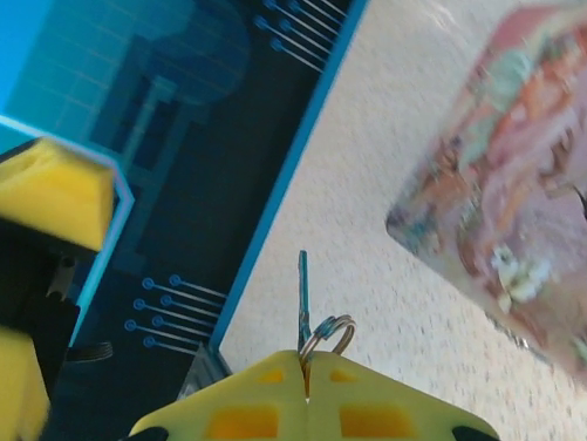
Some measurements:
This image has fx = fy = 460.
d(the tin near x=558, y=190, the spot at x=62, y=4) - 68 centimetres
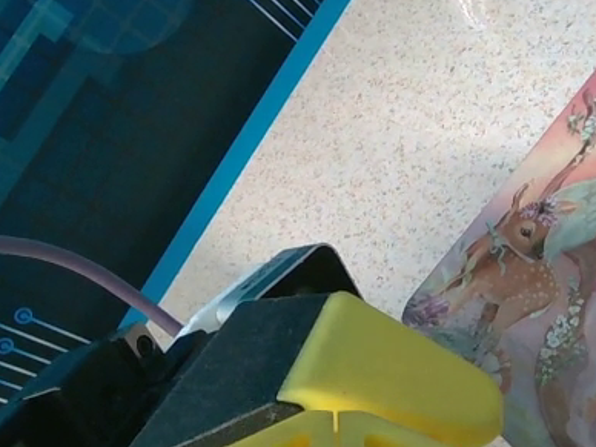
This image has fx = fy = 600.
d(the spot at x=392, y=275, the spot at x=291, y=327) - 30 centimetres
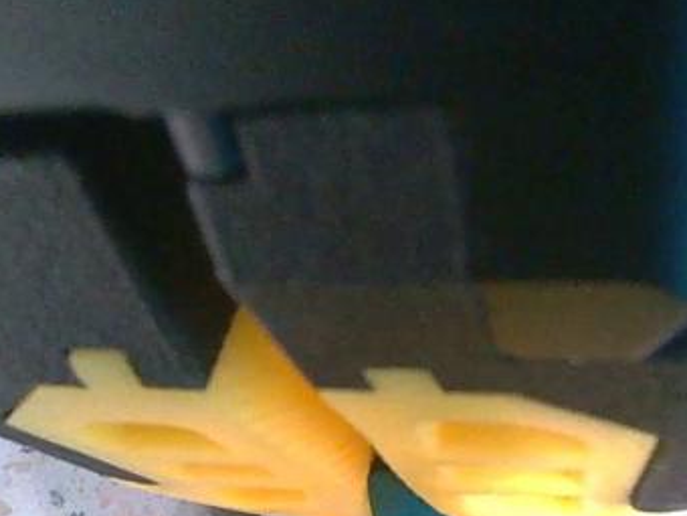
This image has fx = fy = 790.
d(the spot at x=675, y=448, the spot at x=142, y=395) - 3 centimetres
